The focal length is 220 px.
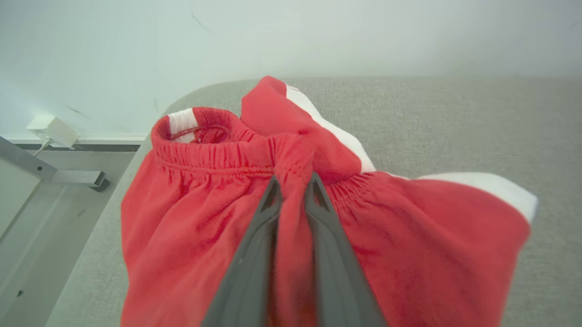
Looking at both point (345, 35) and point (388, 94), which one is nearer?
point (388, 94)

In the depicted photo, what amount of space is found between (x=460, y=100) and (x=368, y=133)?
109 millimetres

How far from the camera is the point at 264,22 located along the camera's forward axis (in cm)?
34.4

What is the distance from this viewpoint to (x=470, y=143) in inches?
7.28

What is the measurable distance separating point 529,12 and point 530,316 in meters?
0.406

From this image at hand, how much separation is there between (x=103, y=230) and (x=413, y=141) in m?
0.287

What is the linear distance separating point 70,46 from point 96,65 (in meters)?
0.051

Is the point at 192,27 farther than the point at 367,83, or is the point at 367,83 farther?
the point at 192,27

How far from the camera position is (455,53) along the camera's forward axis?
0.345m

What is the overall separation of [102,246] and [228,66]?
0.354 m

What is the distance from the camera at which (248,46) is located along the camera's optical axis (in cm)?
37.7

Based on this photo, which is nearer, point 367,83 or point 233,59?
point 367,83

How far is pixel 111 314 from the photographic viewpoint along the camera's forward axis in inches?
5.84

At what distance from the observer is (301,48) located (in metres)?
0.370

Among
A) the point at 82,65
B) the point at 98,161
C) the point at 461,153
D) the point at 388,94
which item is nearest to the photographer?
the point at 461,153

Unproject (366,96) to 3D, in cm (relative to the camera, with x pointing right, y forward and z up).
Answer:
(8.1, 23.9, 8.4)

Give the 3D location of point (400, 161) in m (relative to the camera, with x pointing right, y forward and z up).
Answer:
(0.090, 0.182, 0.010)

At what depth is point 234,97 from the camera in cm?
27.5

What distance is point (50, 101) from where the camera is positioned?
53.7cm

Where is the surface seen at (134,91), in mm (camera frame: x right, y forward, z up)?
(-355, 485, 185)

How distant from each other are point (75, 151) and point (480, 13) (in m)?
1.136

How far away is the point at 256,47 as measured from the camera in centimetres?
37.8

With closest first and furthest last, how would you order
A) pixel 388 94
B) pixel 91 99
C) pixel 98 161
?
pixel 388 94 → pixel 91 99 → pixel 98 161
